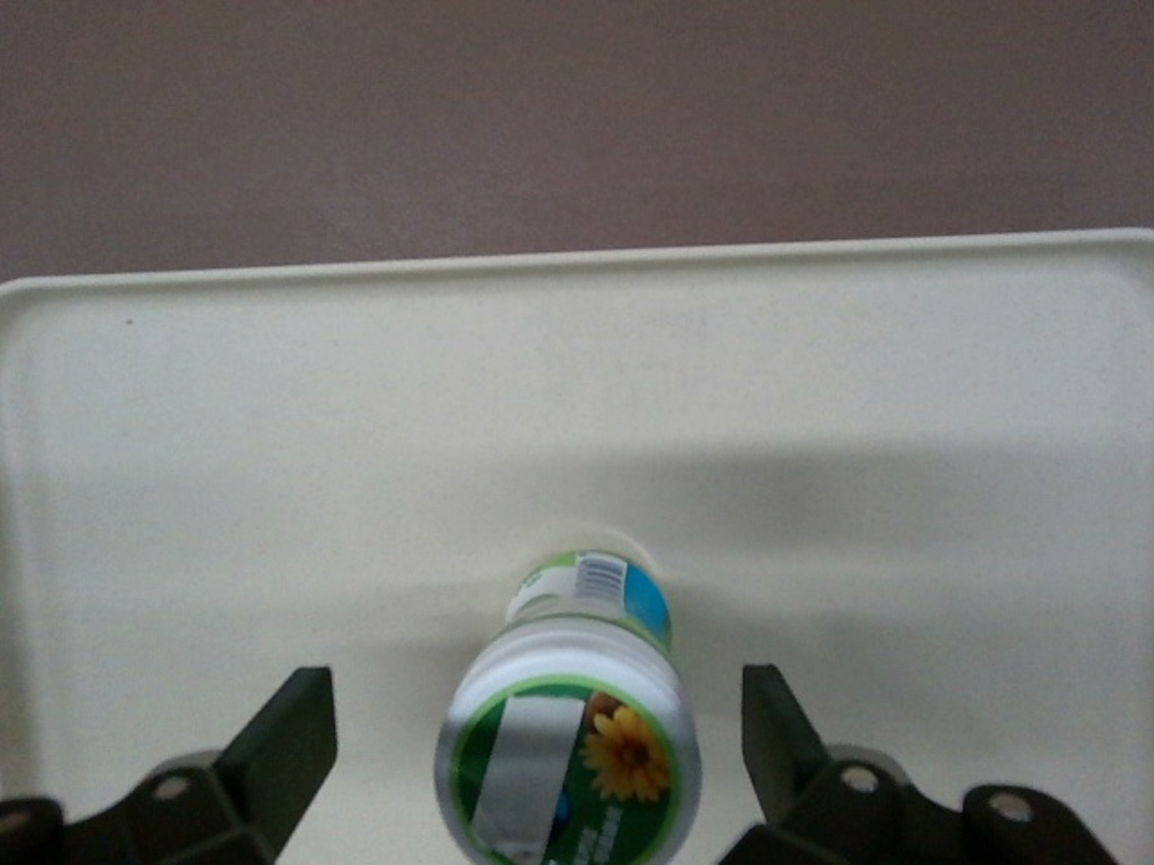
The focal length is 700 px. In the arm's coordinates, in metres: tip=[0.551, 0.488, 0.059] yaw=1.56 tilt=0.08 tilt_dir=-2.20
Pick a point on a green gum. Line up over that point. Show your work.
Green gum: pixel (570, 732)
Where the gripper would land: (541, 672)
Offset right in the picture ≈ 0.008 m
Offset up in the picture ≈ -0.005 m
Picture right, in the arm's axes = (cos(yaw), sin(yaw)) = (cos(1.56), sin(1.56)) = (0.011, 1.000)
Picture up, in the arm's axes = (-sin(yaw), cos(yaw)) = (-1.000, 0.011)
Move = offset right × picture right + offset up × picture up = 0.008 × (0.011, 1.000) + (-0.005) × (-1.000, 0.011) = (0.005, 0.008) m
New position = tip + move = (0.551, 0.488) + (0.005, 0.008) = (0.556, 0.496) m
Distance to move = √(0.005² + 0.008²) = 0.009 m
Lined up before moving (within 0.02 m)? 0.009 < 0.02, so yes
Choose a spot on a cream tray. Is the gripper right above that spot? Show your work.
Cream tray: pixel (217, 451)
Where the gripper would land: (541, 672)
Offset right in the picture ≈ -0.113 m
Offset up in the picture ≈ 0.043 m
Picture right, in the arm's axes = (cos(yaw), sin(yaw)) = (cos(1.56), sin(1.56)) = (0.011, 1.000)
Picture up, in the arm's axes = (-sin(yaw), cos(yaw)) = (-1.000, 0.011)
Move = offset right × picture right + offset up × picture up = -0.113 × (0.011, 1.000) + 0.043 × (-1.000, 0.011) = (-0.044, -0.113) m
New position = tip + move = (0.551, 0.488) + (-0.044, -0.113) = (0.507, 0.375) m
Distance to move = √((-0.044)² + (-0.113)²) = 0.121 m
Lined up (within 0.02 m)? 0.121 ≥ 0.02, so no
